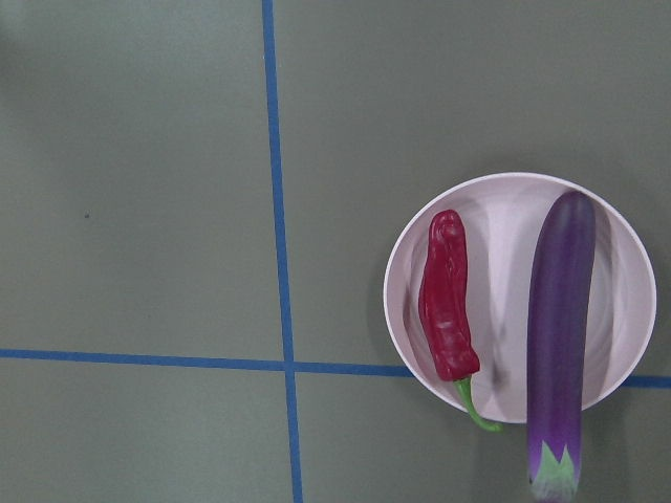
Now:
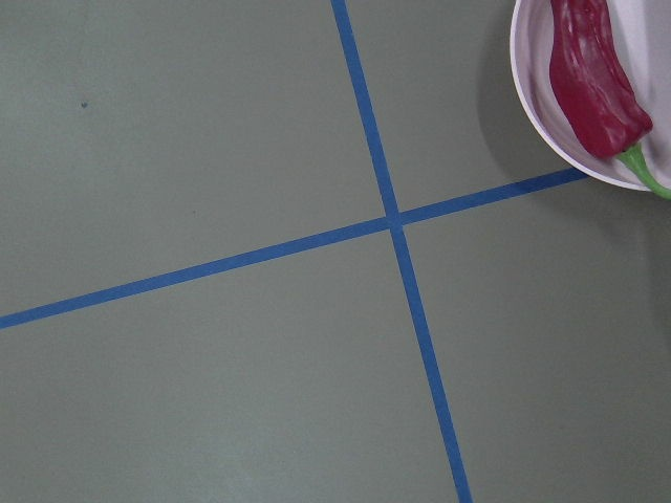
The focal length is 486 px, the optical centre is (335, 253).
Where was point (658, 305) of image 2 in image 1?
[476, 494]
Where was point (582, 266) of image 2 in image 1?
[423, 445]
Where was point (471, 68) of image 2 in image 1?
[369, 268]
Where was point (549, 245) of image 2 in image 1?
[401, 421]
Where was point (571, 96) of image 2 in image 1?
[426, 324]
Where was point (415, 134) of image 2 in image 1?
[318, 306]
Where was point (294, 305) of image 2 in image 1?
[205, 406]
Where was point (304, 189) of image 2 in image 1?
[229, 322]
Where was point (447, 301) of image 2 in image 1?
[316, 438]
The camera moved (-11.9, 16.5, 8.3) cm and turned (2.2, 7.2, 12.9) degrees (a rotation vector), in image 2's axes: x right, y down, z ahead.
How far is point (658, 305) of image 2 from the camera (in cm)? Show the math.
Match in image 1: (476, 494)
Lens distortion: small
With the camera's turn undone = (476, 494) rotated by (-2.2, -7.2, -12.9) degrees = (465, 478)
Shift in x = 465 − 658 = -193 px
Pixels from centre = 465 − 335 = 130 px
Depth = (focal length × move right − pixels from centre × move ahead) / shift = (486 × (-11.9) − 130 × 8.3) / (-193) = (-5783.4 − 1079) / (-193) = -6862.4 / (-193) = 35.6 cm
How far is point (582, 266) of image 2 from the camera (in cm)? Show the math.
Match in image 1: (423, 445)
Lens distortion: small
With the camera's turn undone = (423, 445) rotated by (-2.2, -7.2, -12.9) degrees = (405, 445)
Shift in y = 445 − 266 = 179 px
Pixels from centre = 445 − 253 = 192 px
Depth = (focal length × move down − pixels from centre × move ahead) / shift = (486 × 16.5 − 192 × 8.3) / 179 = (8019 − 1593.6) / 179 = 6425.4 / 179 = 35.9 cm
